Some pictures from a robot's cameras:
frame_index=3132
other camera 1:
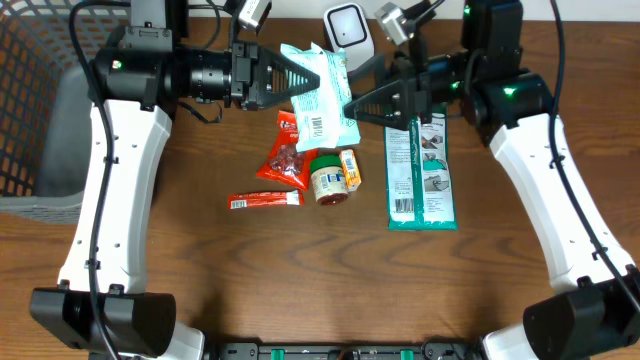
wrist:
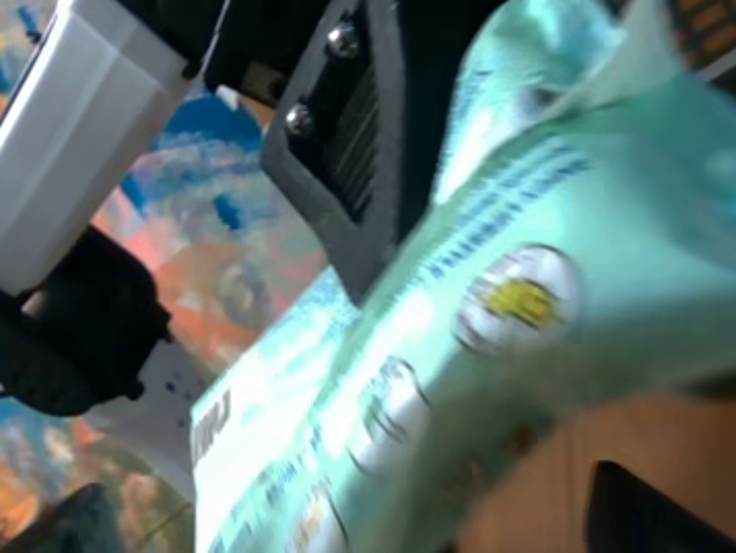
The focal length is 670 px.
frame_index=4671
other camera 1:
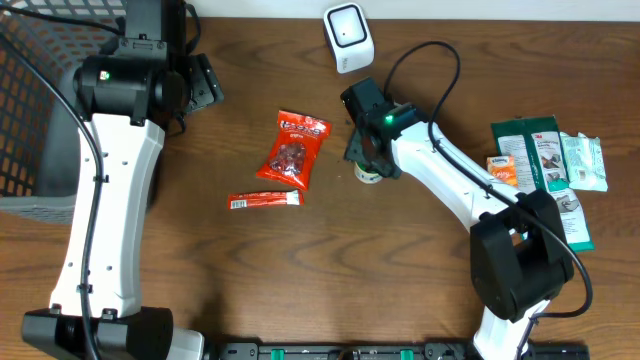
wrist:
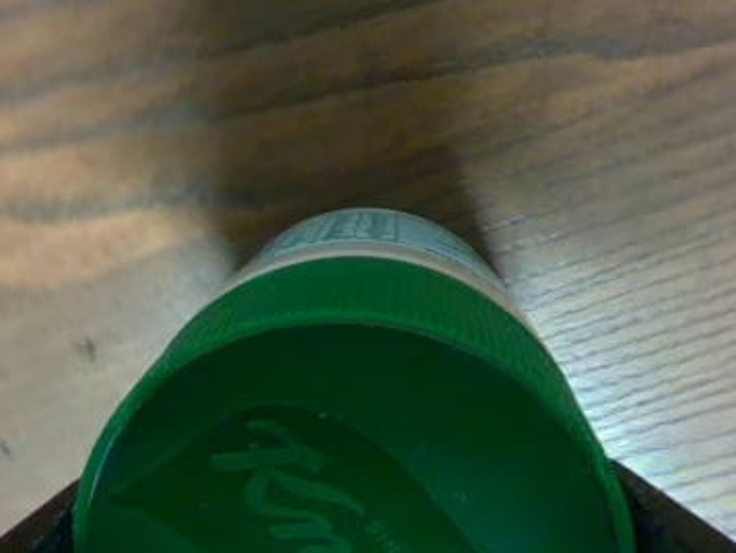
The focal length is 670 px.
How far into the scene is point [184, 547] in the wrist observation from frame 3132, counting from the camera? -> Looking through the camera, point [184, 547] in the wrist observation from frame 3132 is about 60.0 in away.
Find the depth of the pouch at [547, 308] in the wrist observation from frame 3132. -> From the lens, the pouch at [547, 308] in the wrist observation from frame 3132 is about 2.5 in away.
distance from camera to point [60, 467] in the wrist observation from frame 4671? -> In camera coordinates, point [60, 467] in the wrist observation from frame 4671 has a depth of 6.6 in.
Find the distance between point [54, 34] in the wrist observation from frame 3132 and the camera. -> The picture puts point [54, 34] in the wrist observation from frame 3132 at a depth of 9.9 in.
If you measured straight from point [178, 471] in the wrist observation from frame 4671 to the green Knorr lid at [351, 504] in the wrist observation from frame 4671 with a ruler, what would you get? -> Straight-line distance, point [178, 471] in the wrist observation from frame 4671 to the green Knorr lid at [351, 504] in the wrist observation from frame 4671: 0.8 in.
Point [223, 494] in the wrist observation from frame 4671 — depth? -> Point [223, 494] in the wrist observation from frame 4671 lies at roughly 3.0 in from the camera.
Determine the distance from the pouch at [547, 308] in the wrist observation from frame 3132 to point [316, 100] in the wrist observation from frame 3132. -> A straight line from the pouch at [547, 308] in the wrist observation from frame 3132 to point [316, 100] in the wrist observation from frame 3132 would be 3.4 in long.
